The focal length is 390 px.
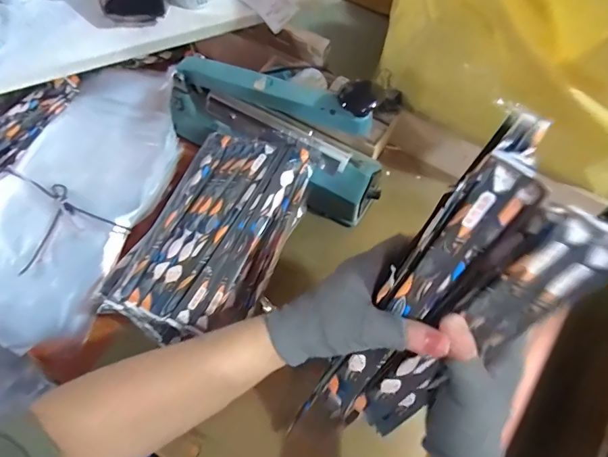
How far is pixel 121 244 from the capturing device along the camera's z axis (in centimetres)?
50.2

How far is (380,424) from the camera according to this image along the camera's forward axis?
1.114ft

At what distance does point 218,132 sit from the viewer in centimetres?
49.9

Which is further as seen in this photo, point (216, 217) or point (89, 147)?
point (89, 147)

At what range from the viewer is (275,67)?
559 millimetres

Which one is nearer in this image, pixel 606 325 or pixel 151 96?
pixel 606 325

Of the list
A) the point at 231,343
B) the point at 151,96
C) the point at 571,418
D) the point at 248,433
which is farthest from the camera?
the point at 151,96

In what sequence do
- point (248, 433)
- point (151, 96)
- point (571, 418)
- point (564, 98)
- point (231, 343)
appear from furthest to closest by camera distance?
point (151, 96) → point (571, 418) → point (248, 433) → point (564, 98) → point (231, 343)

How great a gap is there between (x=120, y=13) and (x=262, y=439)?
0.55 metres

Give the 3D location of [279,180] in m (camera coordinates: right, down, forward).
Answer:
(-0.028, -0.054, 0.436)

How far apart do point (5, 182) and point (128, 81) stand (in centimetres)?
23.0

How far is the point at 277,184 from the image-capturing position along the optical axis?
1.426 ft

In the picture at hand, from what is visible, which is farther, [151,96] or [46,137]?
[151,96]

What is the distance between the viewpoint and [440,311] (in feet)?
0.89

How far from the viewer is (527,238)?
235mm

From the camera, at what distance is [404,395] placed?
31.5cm

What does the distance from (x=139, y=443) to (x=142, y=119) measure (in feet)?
1.39

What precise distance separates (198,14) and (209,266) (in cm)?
35.6

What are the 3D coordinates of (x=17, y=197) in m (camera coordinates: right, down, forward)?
(-0.369, -0.041, 0.497)

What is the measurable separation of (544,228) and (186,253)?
32.4cm

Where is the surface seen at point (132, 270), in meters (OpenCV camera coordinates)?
(-0.183, 0.045, 0.411)

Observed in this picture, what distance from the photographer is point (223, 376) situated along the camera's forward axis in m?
0.30

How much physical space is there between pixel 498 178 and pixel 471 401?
0.16 meters
